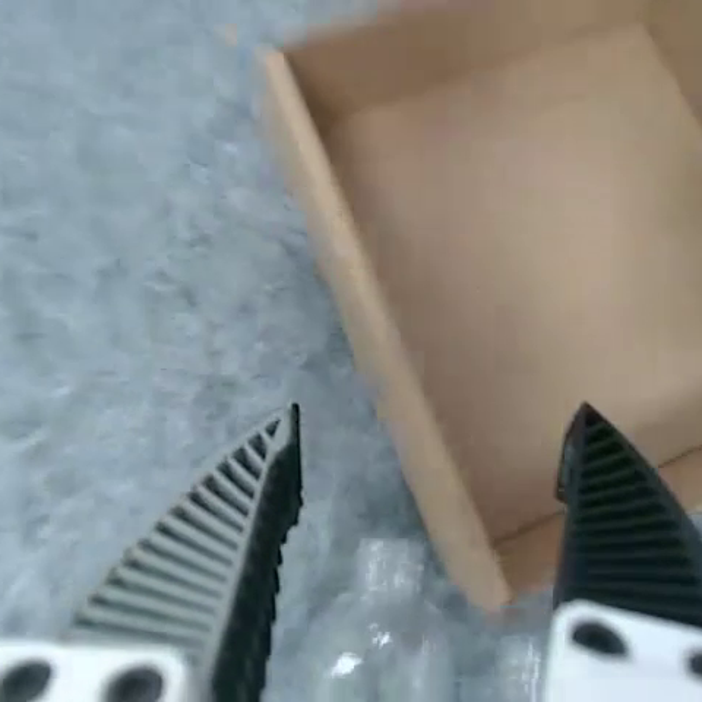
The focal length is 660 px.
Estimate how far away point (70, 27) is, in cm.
29.9
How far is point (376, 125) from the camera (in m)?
0.284
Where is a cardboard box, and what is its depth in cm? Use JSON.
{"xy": [574, 201], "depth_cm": 28.0}
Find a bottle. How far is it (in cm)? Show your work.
Position in the image: (379, 644)
Opposite edges: (319, 620), (443, 620)
Size in pixels = 443 - 319 = 124 px
Real size ≈ 4.1 cm
Depth = focal length * real size / size in pixels = 660 * 4.1 / 124 = 21.8 cm
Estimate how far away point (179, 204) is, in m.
0.254
